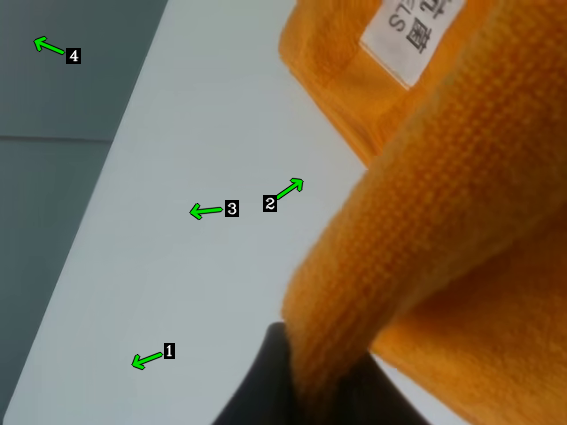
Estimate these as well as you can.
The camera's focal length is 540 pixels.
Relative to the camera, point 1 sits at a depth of 0.359 m.
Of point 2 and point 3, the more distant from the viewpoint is point 3.
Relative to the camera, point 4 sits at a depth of 0.397 m.
